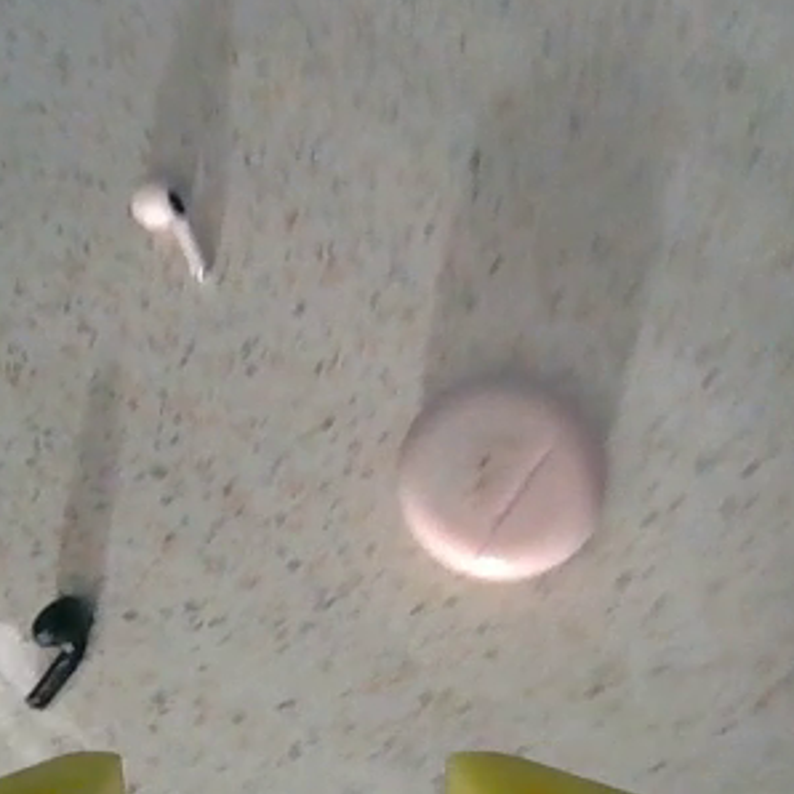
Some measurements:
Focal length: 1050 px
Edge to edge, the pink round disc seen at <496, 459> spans five centimetres.
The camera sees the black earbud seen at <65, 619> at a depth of twenty-eight centimetres.
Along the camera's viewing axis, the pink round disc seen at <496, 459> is twenty-four centimetres out.
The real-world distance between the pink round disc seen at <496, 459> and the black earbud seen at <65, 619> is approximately twelve centimetres.
